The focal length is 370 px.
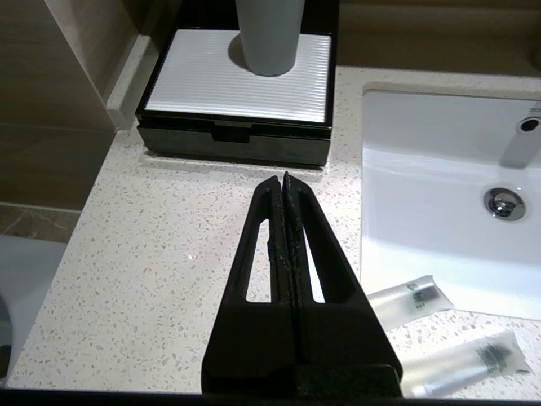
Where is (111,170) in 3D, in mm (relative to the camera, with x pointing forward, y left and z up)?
(440, 194, 40)

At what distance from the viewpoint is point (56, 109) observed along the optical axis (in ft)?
1.459

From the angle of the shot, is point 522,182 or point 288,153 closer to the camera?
point 288,153

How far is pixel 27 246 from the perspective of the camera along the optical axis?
65.1 centimetres

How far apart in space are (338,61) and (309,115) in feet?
0.605

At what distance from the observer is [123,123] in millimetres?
462

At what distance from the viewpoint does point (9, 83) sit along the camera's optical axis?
414 mm

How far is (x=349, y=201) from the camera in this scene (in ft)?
1.360

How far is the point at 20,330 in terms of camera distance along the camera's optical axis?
591 mm

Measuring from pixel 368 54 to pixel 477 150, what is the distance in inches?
8.81

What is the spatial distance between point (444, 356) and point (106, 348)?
1.013 ft

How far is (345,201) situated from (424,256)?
19.1 cm

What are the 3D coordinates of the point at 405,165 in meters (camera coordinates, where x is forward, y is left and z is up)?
(0.585, -0.209, 0.059)

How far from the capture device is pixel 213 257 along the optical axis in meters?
0.382

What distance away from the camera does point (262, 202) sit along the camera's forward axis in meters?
0.122

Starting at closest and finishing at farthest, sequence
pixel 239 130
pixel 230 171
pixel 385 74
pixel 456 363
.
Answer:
pixel 456 363
pixel 239 130
pixel 230 171
pixel 385 74

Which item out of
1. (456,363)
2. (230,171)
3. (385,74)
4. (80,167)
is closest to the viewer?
(456,363)

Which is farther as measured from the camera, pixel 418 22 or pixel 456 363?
pixel 418 22

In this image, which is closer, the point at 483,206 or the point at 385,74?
the point at 385,74

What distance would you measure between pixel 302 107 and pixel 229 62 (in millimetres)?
110

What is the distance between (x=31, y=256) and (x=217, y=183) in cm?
44.6

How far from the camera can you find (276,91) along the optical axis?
0.407 m

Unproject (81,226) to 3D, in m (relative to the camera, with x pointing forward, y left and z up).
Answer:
(0.403, 0.213, -0.026)
